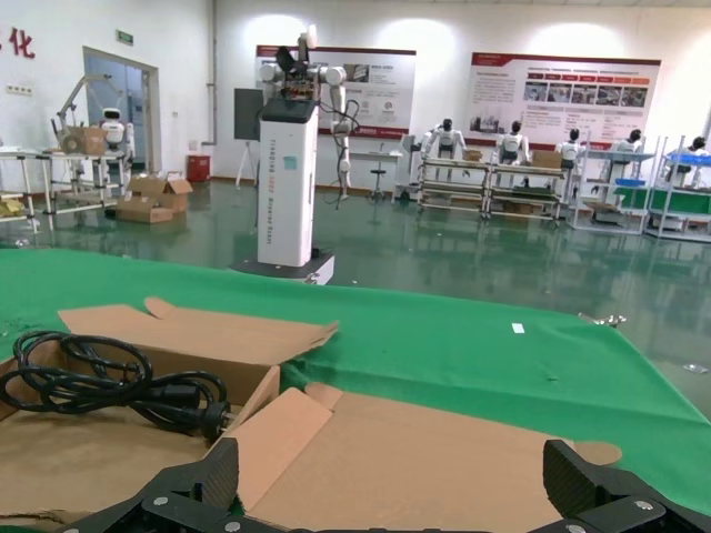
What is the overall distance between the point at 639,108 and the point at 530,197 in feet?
6.197

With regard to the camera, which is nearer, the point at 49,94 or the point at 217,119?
the point at 49,94

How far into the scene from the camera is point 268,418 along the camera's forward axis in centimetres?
37.3

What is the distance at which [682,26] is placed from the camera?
17.963ft

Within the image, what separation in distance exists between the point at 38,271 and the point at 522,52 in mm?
6515

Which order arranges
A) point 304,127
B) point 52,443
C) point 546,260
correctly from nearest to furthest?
point 52,443, point 304,127, point 546,260

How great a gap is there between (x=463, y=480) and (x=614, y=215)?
628.2 centimetres

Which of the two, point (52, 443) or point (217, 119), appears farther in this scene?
point (217, 119)

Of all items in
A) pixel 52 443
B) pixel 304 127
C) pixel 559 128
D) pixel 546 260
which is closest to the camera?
pixel 52 443

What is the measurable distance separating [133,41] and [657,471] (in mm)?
6928

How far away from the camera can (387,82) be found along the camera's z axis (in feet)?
20.459

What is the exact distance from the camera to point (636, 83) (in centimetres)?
569.4

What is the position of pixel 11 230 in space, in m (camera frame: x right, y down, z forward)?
(-3.233, -0.362, 4.017)

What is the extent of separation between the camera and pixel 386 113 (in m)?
6.372

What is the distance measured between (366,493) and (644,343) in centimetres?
282.0

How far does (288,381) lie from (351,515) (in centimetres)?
20.9

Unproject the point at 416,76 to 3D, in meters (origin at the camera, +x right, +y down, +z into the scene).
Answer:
(0.828, -2.751, 6.172)

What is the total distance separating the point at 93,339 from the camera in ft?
1.483

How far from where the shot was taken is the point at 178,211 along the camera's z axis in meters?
5.152

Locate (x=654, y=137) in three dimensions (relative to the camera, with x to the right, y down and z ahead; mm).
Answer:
(3968, -1766, 5750)

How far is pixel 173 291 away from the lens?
766 millimetres

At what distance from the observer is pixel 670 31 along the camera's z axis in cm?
551.9

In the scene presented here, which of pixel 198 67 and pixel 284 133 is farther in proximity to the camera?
pixel 198 67
